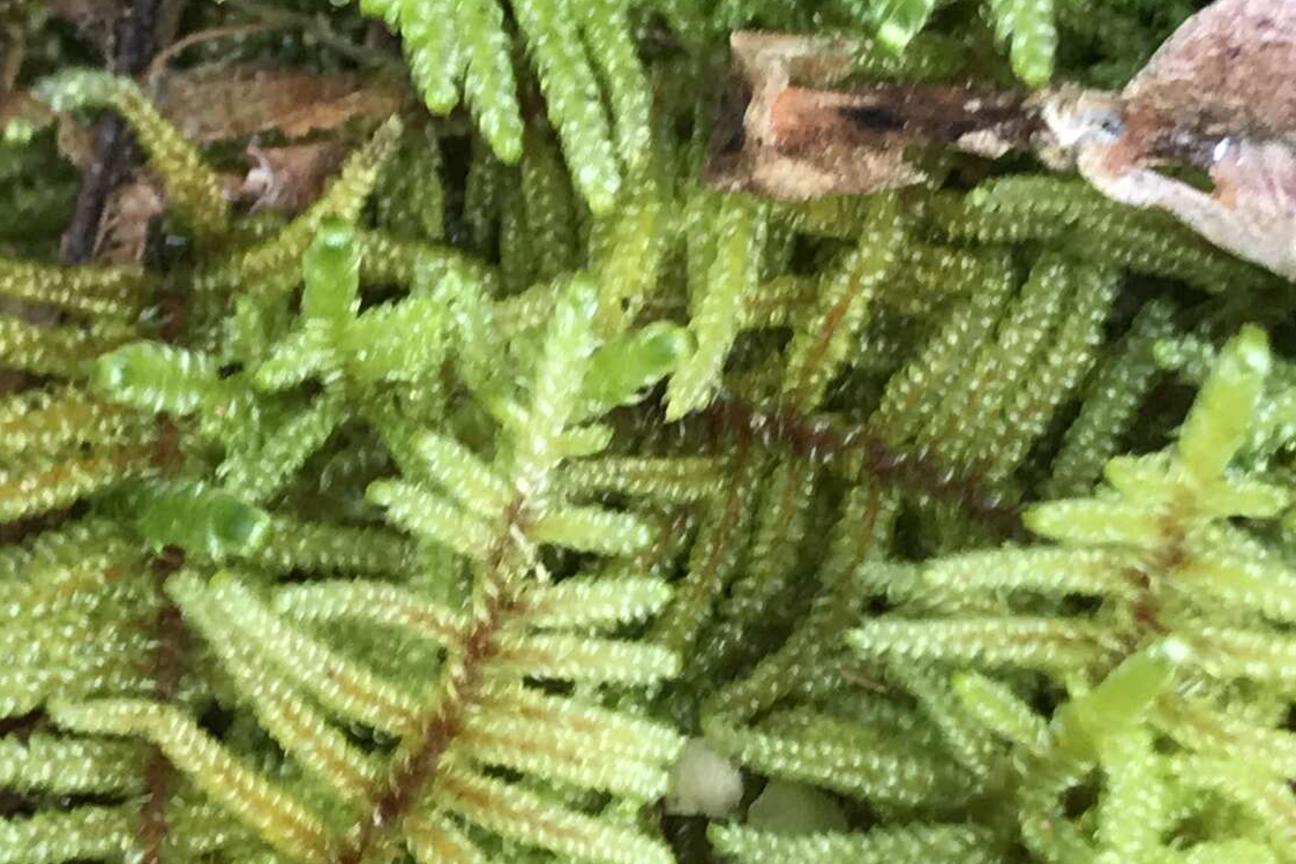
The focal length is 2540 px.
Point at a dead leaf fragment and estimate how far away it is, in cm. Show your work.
Position in the image: (841, 124)
Edge pixels: (718, 118), (1029, 128)
Apparent span = sqrt((1029 - 718)**2 + (128 - 118)**2) = 311 px
Actual span ~ 1.4 cm
Depth = focal length * actual span / apparent span = 2540 * 1.4 / 311 = 11.4 cm
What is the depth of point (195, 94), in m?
0.127
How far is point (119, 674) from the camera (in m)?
0.118
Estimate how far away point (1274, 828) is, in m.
0.107
